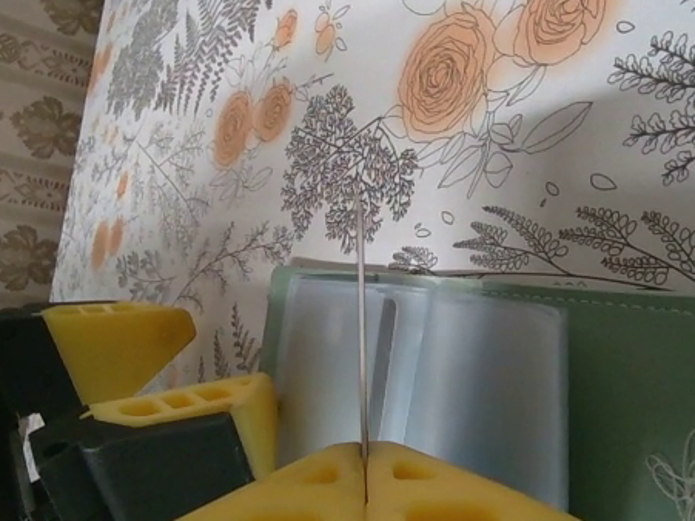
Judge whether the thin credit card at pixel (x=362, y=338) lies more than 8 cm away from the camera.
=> Yes.
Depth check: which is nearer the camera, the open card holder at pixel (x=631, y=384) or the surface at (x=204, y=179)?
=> The open card holder at pixel (x=631, y=384).
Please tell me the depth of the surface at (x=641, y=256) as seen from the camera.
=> 12.5 cm.
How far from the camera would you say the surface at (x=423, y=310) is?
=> 16.1 cm.
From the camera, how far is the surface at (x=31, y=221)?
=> 63.0 cm.
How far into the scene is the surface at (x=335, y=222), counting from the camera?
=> 21.7 cm.
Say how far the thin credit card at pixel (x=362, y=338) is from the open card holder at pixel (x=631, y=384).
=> 6.6 cm.
